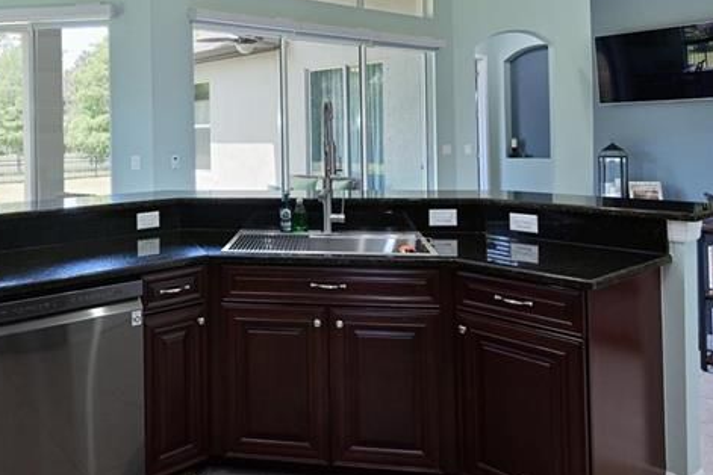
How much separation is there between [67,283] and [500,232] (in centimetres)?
186

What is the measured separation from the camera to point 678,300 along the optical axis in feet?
9.15

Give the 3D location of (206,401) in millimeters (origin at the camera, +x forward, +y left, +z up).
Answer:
(2698, 614, -638)

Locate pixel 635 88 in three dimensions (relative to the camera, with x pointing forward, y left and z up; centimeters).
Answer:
(685, -257, 148)

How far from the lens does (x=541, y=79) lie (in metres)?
8.11

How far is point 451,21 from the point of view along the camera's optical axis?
23.8ft

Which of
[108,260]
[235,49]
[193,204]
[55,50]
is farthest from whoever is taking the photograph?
[235,49]

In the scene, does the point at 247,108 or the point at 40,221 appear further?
the point at 247,108

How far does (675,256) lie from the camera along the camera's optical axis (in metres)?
2.77

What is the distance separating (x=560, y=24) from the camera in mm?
7108

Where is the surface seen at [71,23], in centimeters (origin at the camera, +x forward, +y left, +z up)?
(476, 225, 169)

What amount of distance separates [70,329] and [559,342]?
5.30 feet

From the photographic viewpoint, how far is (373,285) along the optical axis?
2653 mm

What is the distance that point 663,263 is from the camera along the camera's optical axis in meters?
2.74

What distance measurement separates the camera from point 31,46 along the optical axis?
4760 millimetres

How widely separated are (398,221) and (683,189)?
4.56 m

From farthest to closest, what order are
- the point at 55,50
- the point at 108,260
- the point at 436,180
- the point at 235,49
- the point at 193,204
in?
1. the point at 436,180
2. the point at 235,49
3. the point at 55,50
4. the point at 193,204
5. the point at 108,260

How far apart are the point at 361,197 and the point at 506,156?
17.8 ft

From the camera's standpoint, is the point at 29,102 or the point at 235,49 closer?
the point at 29,102

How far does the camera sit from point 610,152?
275 inches

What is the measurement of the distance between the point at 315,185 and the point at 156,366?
1.20 metres

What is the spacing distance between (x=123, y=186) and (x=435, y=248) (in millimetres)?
3065

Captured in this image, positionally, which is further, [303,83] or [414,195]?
[303,83]
